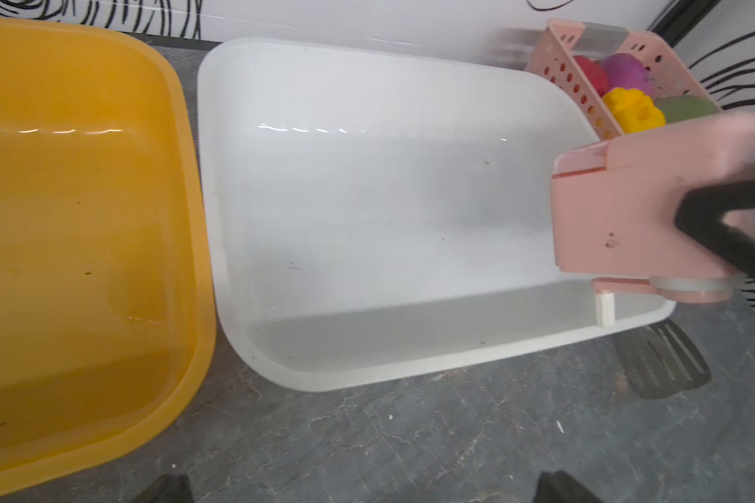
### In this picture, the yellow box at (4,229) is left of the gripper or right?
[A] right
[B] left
B

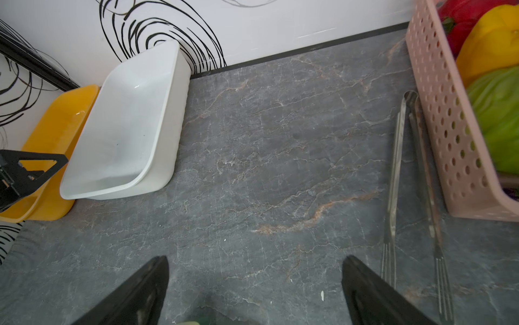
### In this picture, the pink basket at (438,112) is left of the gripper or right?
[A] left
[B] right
B

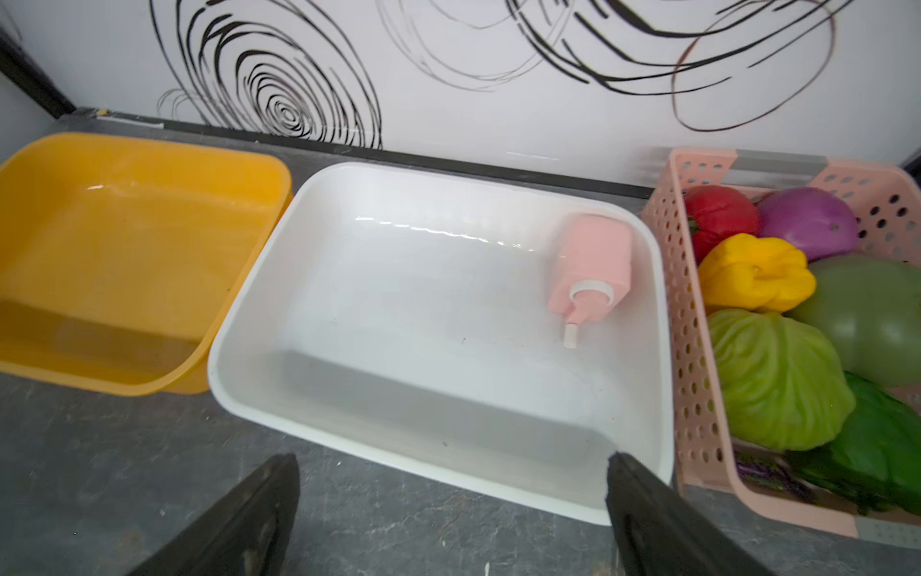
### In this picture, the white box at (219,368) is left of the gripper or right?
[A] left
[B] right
A

